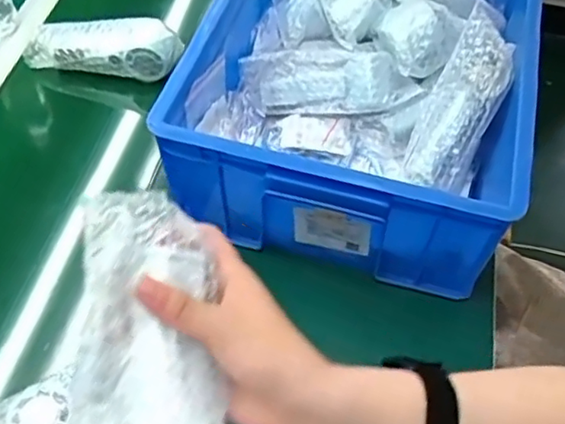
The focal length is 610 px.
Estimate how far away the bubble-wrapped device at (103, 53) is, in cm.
80.1
